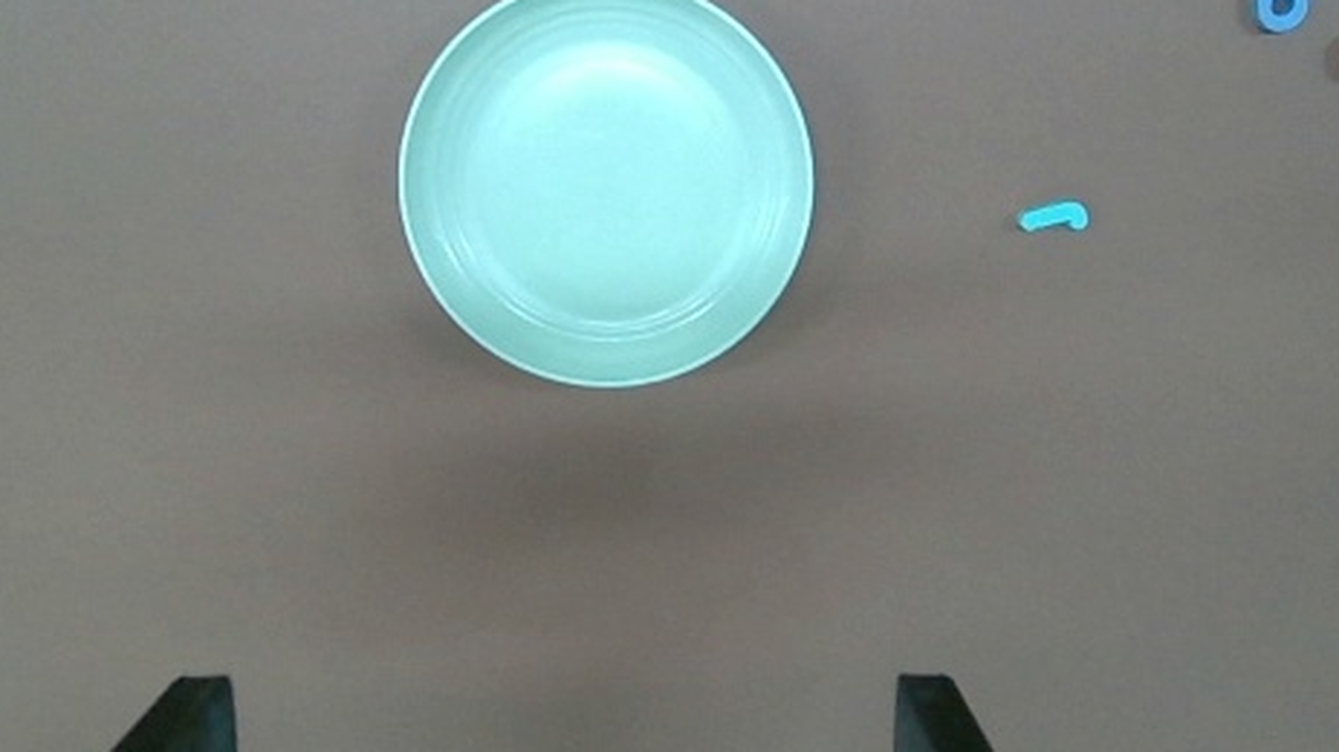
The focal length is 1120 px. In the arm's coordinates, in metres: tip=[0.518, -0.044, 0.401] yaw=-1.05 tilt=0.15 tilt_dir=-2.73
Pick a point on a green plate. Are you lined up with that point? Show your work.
Green plate: at (608, 186)
Where the gripper would land: (630, 213)
Offset right in the image ≈ -0.010 m
Offset up in the image ≈ 0.014 m
Image right, in the arm's axes = (cos(yaw), sin(yaw)) = (cos(-1.05), sin(-1.05)) = (0.498, -0.867)
Image up, in the arm's axes = (-sin(yaw), cos(yaw)) = (0.867, 0.498)
Move = offset right * image right + offset up * image up = -0.010 * (0.498, -0.867) + 0.014 * (0.867, 0.498) = (0.007, 0.016) m
Target = tip + move = (0.518, -0.044) + (0.007, 0.016) = (0.525, -0.028) m
Length of the move = sqrt(0.007^2 + 0.016^2) = 0.017 m
Lined up (within 0.02 m)? 0.017 < 0.02, so yes
